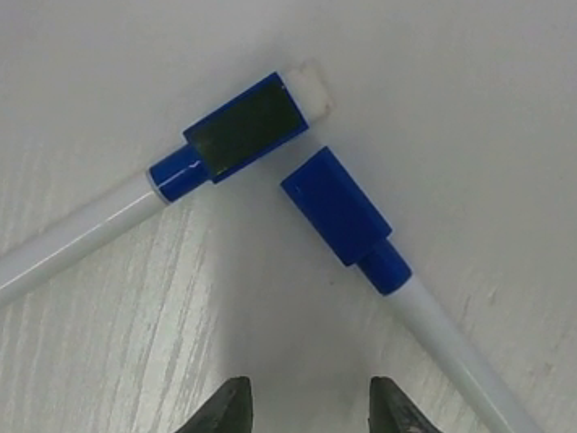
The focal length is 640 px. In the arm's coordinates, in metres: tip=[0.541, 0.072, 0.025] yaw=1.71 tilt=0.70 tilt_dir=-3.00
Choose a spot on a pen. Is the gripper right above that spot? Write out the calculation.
Pen: at (320, 187)
Where the gripper would land: (307, 385)
Error right in the image ≈ 0.003 m
Error up in the image ≈ 0.046 m
Image right, in the arm's axes = (cos(yaw), sin(yaw)) = (cos(1.71), sin(1.71)) = (-0.139, 0.990)
Image up, in the arm's axes = (-sin(yaw), cos(yaw)) = (-0.990, -0.139)
Move = error right * image right + error up * image up = 0.003 * (-0.139, 0.990) + 0.046 * (-0.990, -0.139) = (-0.046, -0.003) m
New position = tip + move = (0.541, 0.072) + (-0.046, -0.003) = (0.495, 0.069) m
Distance to move = sqrt((-0.046)^2 + (-0.003)^2) = 0.046 m
Lined up (within 0.02 m)? 0.046 >= 0.02, so no
